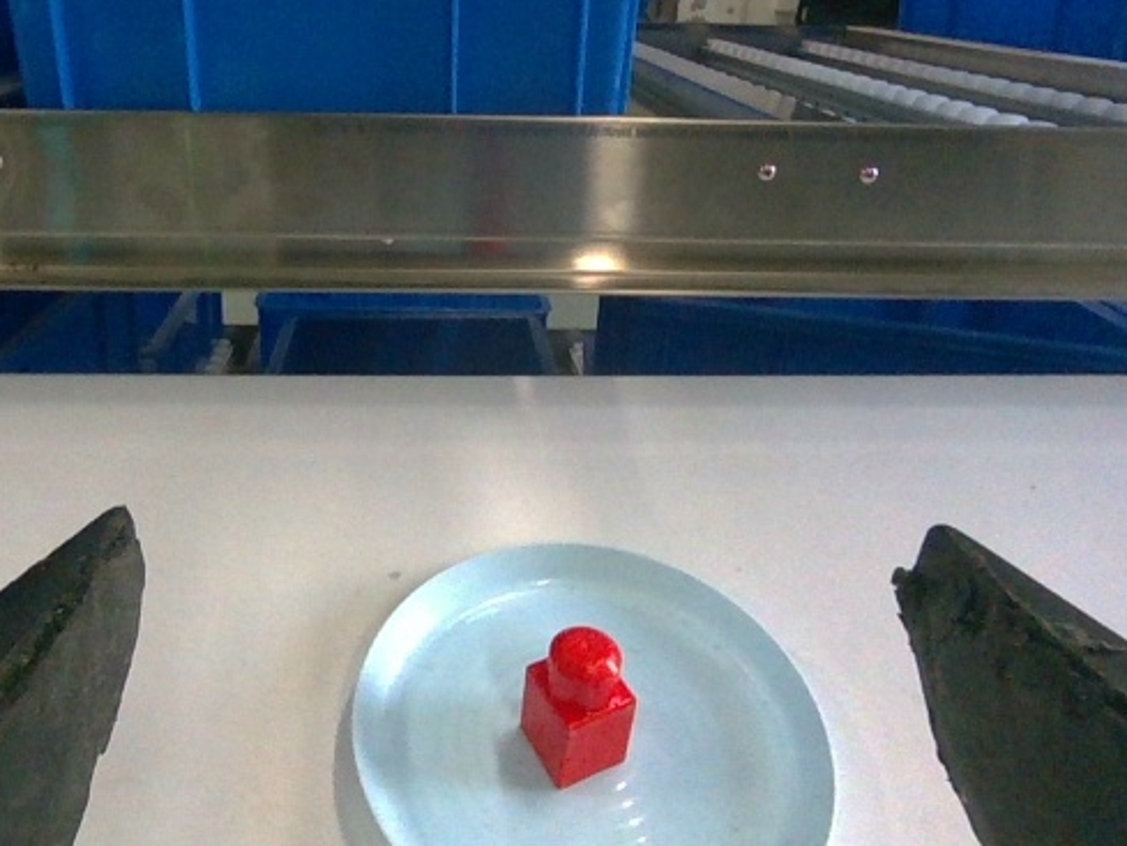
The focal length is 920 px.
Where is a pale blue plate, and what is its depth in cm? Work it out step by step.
Pixel: (724, 777)
Endpoints: (353, 706), (814, 706)
Size in the image = 814 - 353 = 461 px
Real size ≈ 18.1 cm
Depth = focal length * real size / size in the image = 920 * 18.1 / 461 = 36.1 cm
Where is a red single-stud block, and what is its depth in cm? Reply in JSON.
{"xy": [579, 708], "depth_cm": 32.9}
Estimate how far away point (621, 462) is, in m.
0.52
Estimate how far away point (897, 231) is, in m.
0.51
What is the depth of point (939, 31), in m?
1.18
